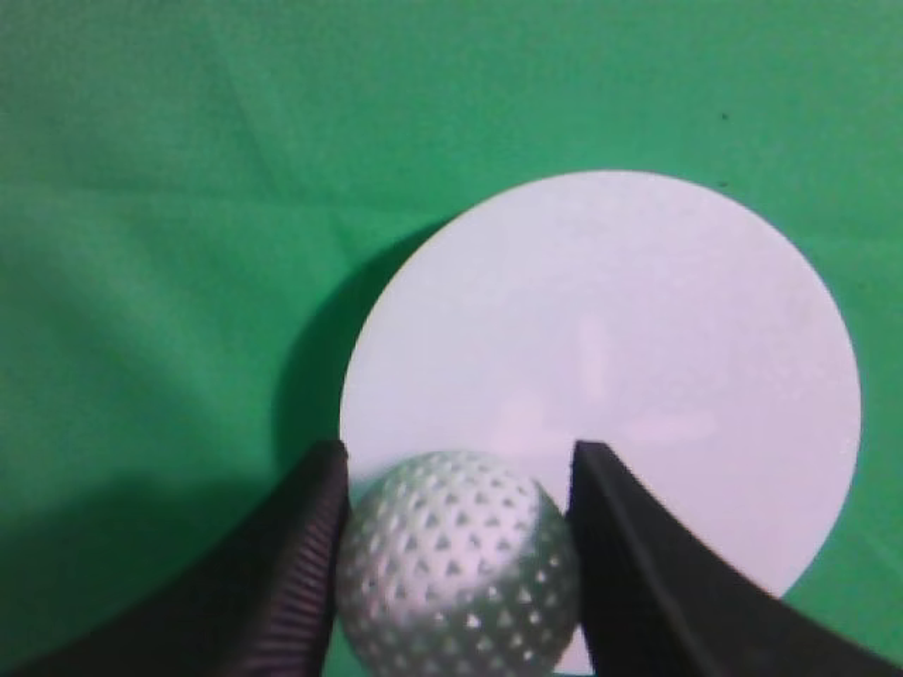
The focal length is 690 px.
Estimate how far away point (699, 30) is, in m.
0.16
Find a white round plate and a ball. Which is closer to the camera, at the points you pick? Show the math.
White round plate: at (622, 309), depth ≈ 16.1 cm
Ball: at (459, 571), depth ≈ 9.4 cm
Comparison: 9.4 < 16.1
Closer to the camera: ball
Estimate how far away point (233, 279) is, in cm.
18.2
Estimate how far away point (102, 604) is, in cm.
19.5
